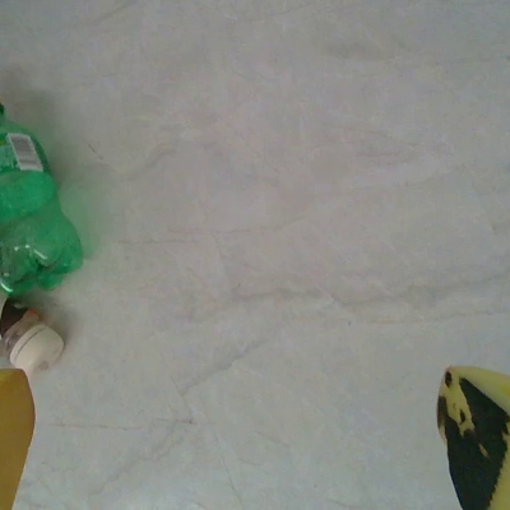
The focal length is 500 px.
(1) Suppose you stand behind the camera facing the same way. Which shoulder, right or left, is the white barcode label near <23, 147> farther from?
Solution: Right.
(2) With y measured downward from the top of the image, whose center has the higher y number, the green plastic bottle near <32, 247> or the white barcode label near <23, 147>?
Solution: The green plastic bottle.
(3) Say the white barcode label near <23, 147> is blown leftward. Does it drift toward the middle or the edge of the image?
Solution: The edge.
